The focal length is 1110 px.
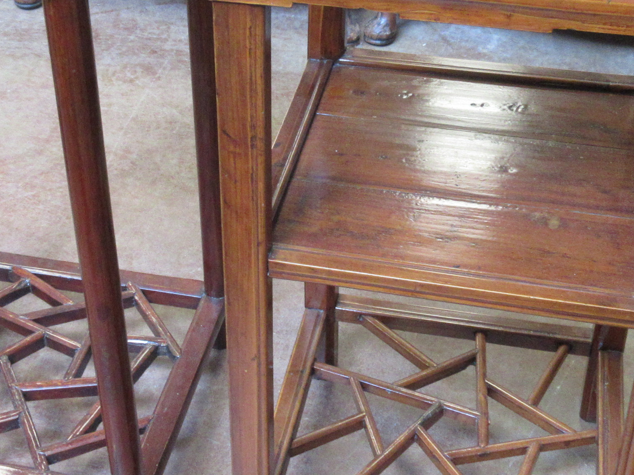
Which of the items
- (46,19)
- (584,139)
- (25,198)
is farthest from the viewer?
(25,198)

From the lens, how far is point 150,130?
2.23 metres

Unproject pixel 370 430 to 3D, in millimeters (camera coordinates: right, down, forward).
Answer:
(68, 250, 1458)

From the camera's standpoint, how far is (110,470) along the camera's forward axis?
55.1 inches

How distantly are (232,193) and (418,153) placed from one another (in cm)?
28

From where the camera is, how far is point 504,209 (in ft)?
3.75

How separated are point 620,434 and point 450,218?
0.37 m

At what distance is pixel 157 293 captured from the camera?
1.72 metres

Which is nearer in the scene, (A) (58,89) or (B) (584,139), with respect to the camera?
(A) (58,89)

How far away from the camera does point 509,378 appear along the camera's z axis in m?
1.71

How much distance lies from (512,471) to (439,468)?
0.42 feet

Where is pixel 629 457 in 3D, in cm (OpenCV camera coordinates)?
(30, 21, 111)

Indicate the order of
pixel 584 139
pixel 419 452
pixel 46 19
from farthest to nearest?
pixel 419 452
pixel 584 139
pixel 46 19

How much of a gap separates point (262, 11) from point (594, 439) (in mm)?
765

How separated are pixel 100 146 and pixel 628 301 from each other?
0.53 metres

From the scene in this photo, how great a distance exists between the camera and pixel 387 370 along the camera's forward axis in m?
1.70

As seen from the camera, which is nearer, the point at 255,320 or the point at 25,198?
the point at 255,320

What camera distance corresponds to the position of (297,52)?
97.7 inches

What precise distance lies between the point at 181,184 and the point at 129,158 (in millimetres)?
138

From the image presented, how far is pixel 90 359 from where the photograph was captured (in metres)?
1.67

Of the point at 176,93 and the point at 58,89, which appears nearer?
the point at 58,89

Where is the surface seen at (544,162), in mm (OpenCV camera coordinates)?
(248, -83, 1222)

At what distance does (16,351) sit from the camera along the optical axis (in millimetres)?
1596
